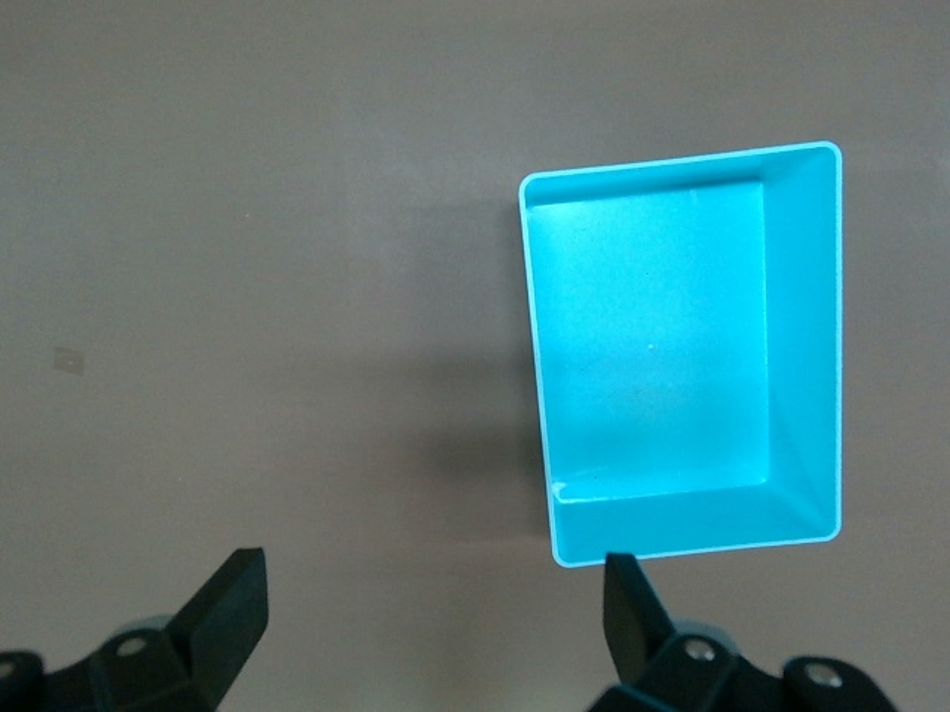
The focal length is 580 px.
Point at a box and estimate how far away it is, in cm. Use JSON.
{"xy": [653, 356], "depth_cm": 54.8}
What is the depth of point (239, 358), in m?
0.552
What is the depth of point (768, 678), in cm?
10.5
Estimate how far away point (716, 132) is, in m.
0.513
